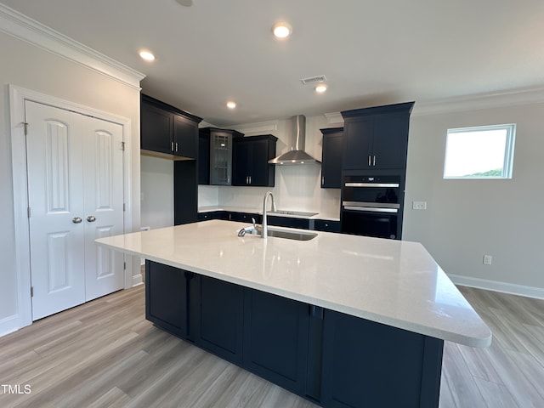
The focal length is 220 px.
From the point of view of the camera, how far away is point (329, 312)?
1188 mm

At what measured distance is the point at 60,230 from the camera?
7.22 feet

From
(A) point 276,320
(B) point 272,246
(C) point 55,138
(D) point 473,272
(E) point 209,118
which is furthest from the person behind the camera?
(E) point 209,118

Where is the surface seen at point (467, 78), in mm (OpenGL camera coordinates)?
(2248, 1438, -2561)

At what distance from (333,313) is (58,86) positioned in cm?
303

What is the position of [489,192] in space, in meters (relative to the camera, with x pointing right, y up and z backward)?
(3.00, 0.16, -3.08)

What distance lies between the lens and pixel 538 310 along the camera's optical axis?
8.41 ft

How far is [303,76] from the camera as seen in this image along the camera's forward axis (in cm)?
262

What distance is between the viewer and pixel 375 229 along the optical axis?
3156mm

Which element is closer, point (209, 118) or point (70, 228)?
point (70, 228)

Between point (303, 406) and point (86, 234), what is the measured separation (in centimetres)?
258

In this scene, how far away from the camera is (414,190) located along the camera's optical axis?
3469mm

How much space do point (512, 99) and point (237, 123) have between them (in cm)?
425

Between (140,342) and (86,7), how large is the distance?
8.71 ft

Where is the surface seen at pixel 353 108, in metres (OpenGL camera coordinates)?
(1.29, 1.52, -3.55)

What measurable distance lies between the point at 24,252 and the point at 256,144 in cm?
342

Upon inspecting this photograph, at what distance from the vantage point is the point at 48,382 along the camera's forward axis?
1458 millimetres

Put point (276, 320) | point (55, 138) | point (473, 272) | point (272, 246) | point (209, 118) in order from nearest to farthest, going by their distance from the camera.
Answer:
point (276, 320) < point (272, 246) < point (55, 138) < point (473, 272) < point (209, 118)

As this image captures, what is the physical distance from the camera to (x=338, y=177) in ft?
12.0

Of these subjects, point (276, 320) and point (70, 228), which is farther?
point (70, 228)

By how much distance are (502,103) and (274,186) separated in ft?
11.6

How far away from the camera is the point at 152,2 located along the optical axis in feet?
5.26
